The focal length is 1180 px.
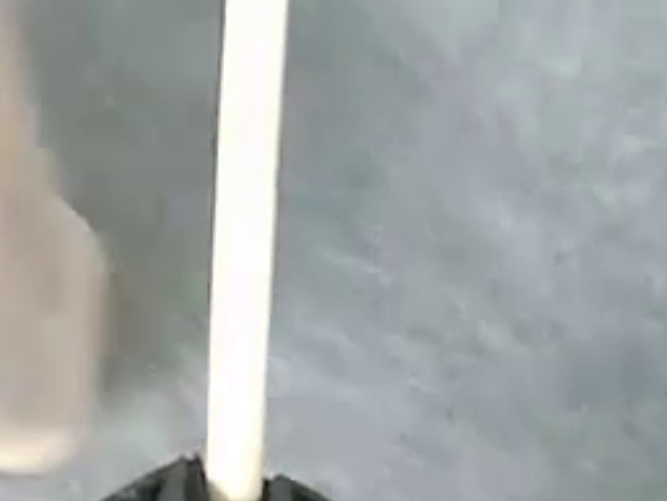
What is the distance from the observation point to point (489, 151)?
14.25 inches

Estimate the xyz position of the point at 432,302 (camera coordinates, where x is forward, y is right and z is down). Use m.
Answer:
(0.346, 0.029, 0.015)

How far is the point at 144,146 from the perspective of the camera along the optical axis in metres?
0.356

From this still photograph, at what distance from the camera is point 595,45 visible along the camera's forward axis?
376mm

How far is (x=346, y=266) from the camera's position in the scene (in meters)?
0.348

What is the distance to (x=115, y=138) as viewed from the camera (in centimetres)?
35.6

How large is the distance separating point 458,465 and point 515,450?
17mm

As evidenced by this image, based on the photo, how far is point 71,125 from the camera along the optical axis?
1.169 ft

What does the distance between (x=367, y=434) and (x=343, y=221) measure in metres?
0.064

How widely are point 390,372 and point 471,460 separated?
0.110 ft

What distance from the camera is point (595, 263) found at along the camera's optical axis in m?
0.353

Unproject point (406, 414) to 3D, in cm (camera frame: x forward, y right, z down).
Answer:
(33.5, 2.1, 4.7)

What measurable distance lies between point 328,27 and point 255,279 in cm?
25.0

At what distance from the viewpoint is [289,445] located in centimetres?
33.1

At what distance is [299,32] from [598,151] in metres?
0.099

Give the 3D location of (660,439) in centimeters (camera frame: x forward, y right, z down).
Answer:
(33.8, 9.3, 5.4)

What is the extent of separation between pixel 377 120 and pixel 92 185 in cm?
8.9

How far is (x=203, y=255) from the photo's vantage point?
0.346 m
